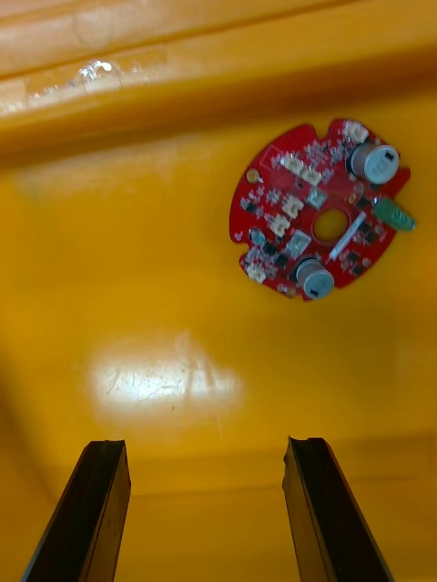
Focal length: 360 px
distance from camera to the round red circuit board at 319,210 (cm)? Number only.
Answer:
18
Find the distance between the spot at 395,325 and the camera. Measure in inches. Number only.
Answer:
8
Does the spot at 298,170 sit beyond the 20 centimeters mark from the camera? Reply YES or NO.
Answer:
NO.
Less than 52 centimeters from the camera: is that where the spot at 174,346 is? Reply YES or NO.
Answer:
YES.
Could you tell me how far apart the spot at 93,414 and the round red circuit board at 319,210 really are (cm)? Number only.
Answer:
20
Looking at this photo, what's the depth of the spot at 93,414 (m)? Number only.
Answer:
0.25
